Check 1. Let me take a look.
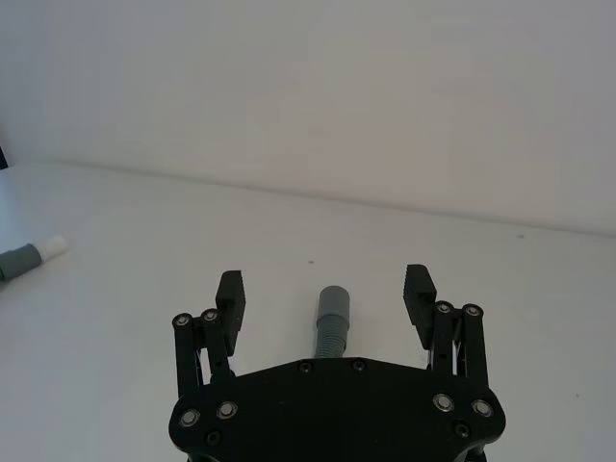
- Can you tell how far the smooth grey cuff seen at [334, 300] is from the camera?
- The depth is 0.333 metres.
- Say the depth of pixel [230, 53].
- About 0.475 metres.
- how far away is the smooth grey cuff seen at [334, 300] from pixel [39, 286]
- I get 0.291 metres.
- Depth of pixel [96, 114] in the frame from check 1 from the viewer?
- 0.574 metres, roughly.
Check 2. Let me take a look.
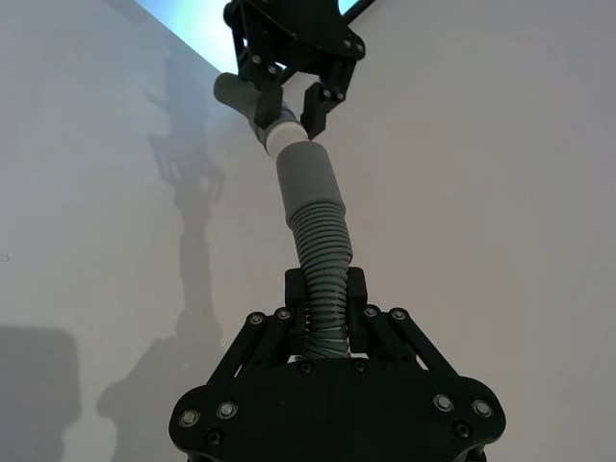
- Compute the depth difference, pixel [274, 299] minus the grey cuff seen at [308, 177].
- It's 0.165 metres farther away.
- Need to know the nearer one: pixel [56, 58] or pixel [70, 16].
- Pixel [56, 58] is closest.
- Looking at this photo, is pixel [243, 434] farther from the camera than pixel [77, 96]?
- No.
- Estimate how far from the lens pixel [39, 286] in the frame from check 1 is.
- Close to 0.371 metres.
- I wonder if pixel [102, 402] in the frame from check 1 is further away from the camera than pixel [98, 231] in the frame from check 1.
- No.
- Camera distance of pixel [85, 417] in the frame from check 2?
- Roughly 0.171 metres from the viewpoint.
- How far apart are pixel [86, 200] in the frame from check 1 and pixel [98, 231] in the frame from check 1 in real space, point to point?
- Around 0.096 metres, point to point.
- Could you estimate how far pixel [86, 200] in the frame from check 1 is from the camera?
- Estimated at 0.527 metres.
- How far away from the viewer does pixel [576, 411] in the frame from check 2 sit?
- Close to 0.382 metres.
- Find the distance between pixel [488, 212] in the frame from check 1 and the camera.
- About 0.512 metres.
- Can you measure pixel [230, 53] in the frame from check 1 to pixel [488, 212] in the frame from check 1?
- approx 0.399 metres
